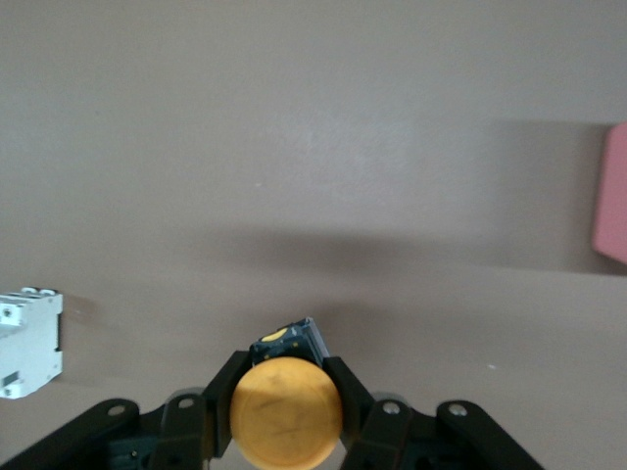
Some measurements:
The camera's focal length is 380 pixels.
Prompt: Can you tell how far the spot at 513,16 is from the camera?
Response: 10.9 in.

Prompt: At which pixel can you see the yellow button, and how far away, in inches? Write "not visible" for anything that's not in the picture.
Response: 285,412, 5.0 in

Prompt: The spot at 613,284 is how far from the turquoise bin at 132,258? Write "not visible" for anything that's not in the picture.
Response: not visible

